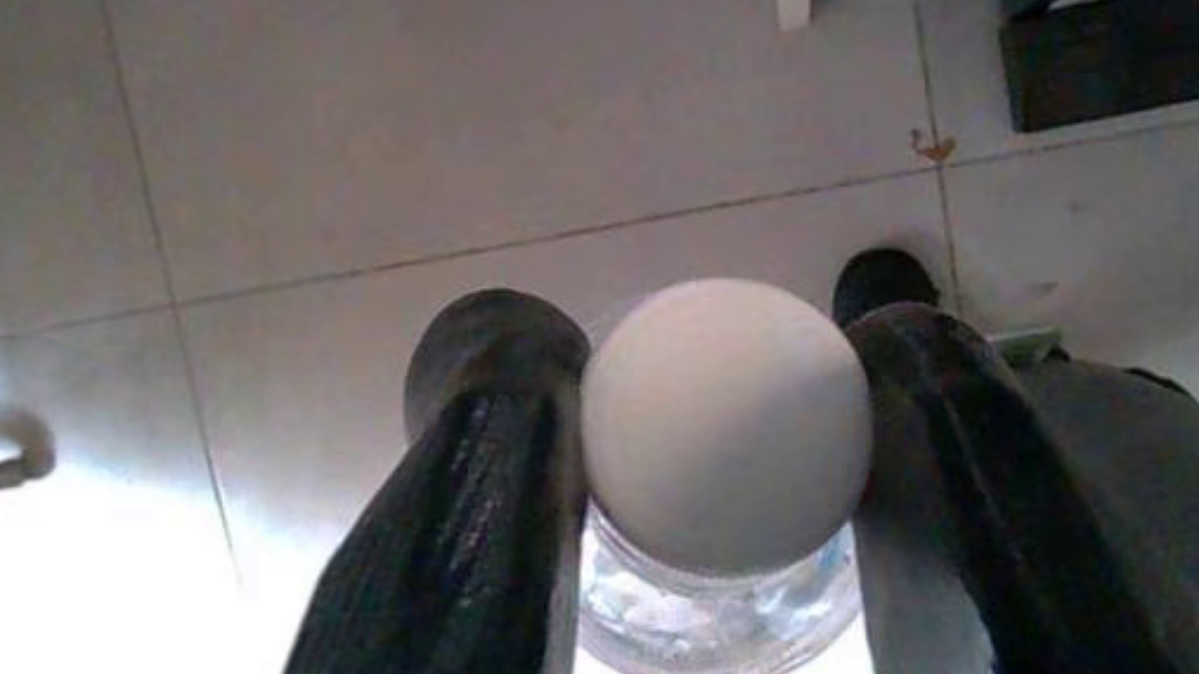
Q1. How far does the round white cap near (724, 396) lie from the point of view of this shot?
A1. 8.5 cm

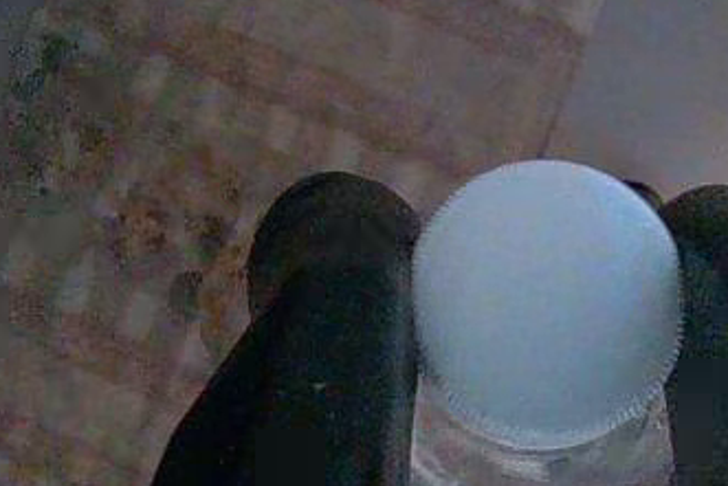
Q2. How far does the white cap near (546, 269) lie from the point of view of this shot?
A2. 8.5 cm

